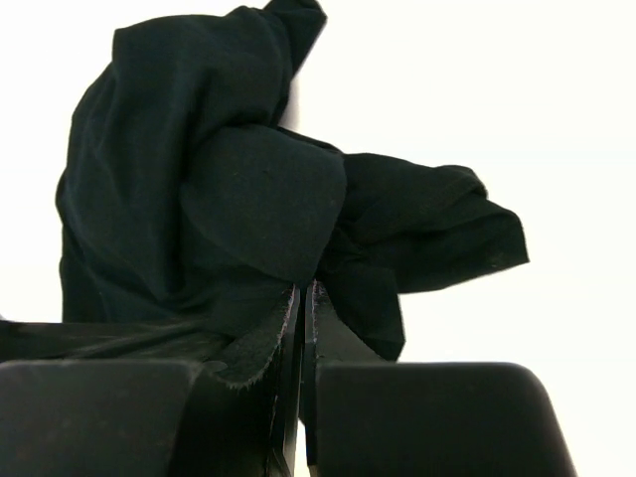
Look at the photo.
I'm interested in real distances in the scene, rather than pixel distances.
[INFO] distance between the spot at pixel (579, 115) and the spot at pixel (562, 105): 1.0 cm
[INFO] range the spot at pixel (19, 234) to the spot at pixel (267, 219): 34.6 cm
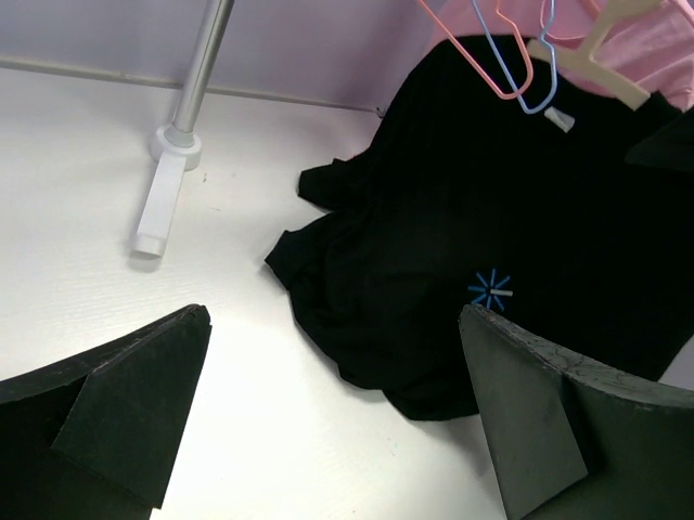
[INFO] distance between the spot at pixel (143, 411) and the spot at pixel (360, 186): 50.3 cm
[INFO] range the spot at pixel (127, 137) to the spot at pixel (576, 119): 51.0 cm
